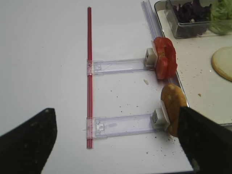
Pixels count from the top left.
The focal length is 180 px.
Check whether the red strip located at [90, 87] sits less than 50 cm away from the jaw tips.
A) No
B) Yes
B)
